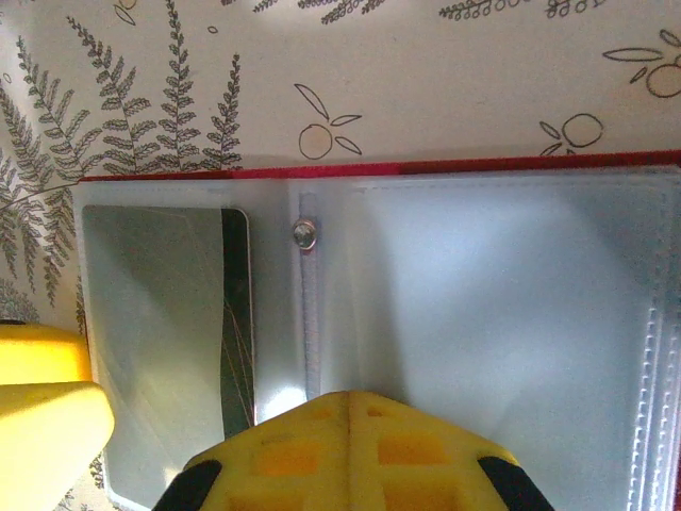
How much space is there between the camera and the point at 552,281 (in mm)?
70

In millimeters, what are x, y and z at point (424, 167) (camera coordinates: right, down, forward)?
(16, -17, 82)

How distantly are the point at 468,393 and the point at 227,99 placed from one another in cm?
8.7

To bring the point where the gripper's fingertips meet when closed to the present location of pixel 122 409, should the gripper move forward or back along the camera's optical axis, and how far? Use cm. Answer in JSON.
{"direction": "forward", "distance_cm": 2.6}

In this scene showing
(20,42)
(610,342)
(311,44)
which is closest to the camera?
(610,342)

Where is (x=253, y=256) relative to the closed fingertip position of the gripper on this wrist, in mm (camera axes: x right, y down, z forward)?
(-22, -35, 1)

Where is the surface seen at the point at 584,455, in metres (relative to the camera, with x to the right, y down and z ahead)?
(0.042, 0.035, 0.072)

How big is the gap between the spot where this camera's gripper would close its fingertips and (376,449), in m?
0.03

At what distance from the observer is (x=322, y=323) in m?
0.09

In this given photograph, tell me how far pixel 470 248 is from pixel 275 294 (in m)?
0.04

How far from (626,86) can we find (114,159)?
5.08 inches

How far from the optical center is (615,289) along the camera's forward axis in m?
0.07

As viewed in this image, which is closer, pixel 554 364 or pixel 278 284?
pixel 554 364

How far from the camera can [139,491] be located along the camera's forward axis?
0.404 feet

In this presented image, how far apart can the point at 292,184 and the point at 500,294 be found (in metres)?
0.05

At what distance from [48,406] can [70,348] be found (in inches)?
1.85

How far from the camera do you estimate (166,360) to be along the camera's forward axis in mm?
107

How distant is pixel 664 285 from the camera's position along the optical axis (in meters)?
0.06

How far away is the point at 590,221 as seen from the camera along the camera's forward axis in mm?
66

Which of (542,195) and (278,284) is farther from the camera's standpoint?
(278,284)

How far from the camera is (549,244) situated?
0.228ft

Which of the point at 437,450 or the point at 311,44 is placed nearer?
the point at 437,450

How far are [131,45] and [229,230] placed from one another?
0.217ft

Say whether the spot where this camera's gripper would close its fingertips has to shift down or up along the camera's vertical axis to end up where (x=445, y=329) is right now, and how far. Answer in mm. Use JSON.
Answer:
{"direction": "up", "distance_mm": 21}

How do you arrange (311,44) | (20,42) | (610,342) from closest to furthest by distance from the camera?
1. (610,342)
2. (311,44)
3. (20,42)

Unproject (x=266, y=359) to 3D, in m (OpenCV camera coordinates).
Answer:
(-0.018, 0.024, 0.097)

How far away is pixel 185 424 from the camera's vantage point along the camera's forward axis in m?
0.11
